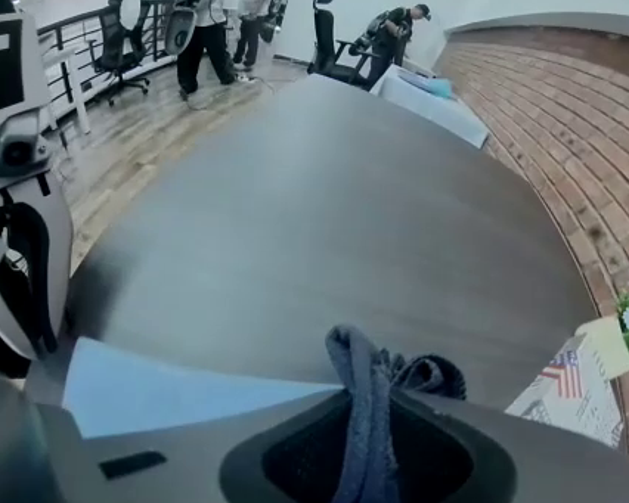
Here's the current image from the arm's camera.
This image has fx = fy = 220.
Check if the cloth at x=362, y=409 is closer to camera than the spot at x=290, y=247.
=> Yes.
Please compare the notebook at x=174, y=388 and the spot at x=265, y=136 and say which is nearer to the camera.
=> That's the notebook at x=174, y=388.
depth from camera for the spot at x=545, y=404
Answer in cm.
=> About 9.4 cm.
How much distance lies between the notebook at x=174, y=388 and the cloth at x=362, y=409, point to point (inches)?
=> 4.3 in
